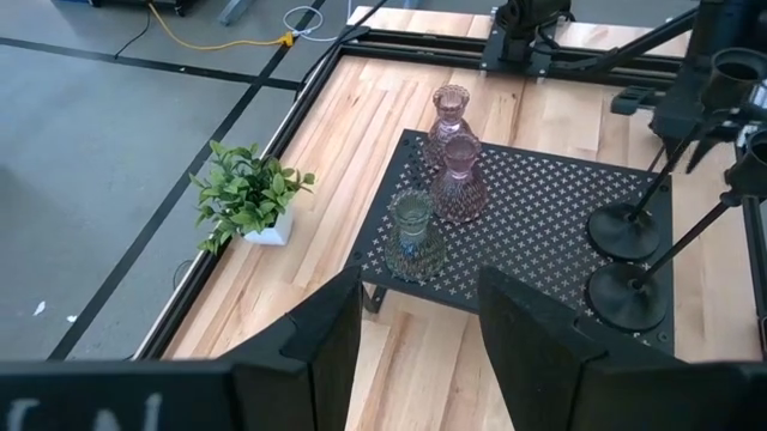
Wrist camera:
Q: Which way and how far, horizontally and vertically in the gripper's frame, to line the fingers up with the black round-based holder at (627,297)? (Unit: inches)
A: In the end effector's frame, pointing the fingers straight at the black round-based holder at (627,297) calls for a shift of 8.4 inches right and 5.4 inches down.
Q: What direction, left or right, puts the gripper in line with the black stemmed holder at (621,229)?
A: I'd say right.
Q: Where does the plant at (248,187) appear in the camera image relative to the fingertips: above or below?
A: The plant at (248,187) appears above the fingertips in the camera image.
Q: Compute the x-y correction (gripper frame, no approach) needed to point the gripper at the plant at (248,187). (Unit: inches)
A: To line the gripper up with the plant at (248,187) in its own frame, it should move 7.5 inches left and 3.0 inches down.
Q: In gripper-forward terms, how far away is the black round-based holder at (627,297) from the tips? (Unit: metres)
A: Approx. 0.217 metres.
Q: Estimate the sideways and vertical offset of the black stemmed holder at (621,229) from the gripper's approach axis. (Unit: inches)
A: The in-plane displacement from the gripper axis to the black stemmed holder at (621,229) amounts to 9.3 inches right and 3.6 inches down.
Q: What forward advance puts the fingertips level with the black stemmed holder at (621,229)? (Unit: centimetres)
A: Estimated 28.1 centimetres.
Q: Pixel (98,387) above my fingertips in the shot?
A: No.
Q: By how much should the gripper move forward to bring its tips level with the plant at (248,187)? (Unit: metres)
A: About 0.390 metres, forward only.
